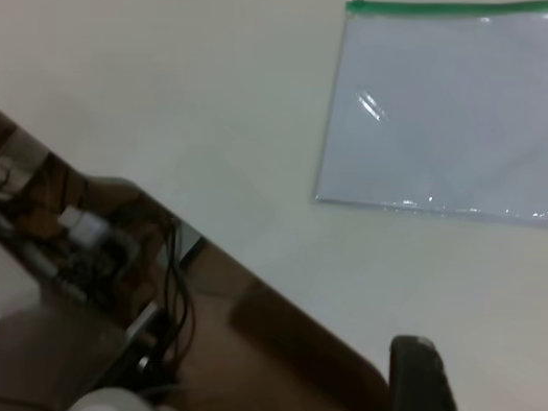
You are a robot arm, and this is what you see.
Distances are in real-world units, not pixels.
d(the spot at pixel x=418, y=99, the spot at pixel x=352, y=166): 85 mm
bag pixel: x=479, y=109
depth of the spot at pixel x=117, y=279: 1399 mm
